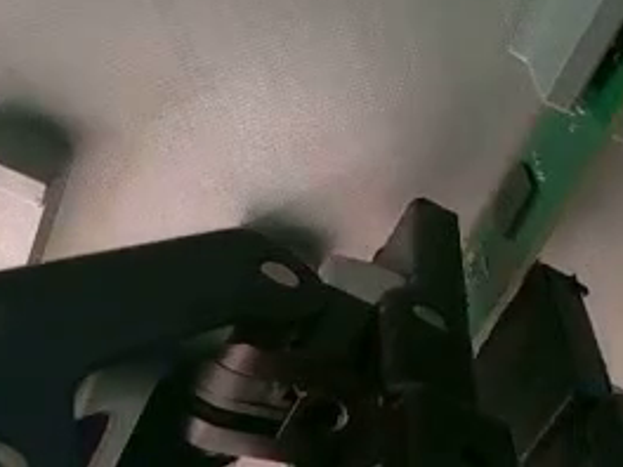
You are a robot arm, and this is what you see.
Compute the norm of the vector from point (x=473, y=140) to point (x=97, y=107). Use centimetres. 6.2 cm
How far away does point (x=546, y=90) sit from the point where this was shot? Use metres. 0.134 m
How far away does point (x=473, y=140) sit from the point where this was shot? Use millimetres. 157 mm
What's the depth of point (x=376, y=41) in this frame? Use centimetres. 15.3 cm
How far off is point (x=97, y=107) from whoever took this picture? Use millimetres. 162 mm
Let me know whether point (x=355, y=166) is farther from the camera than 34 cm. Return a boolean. false
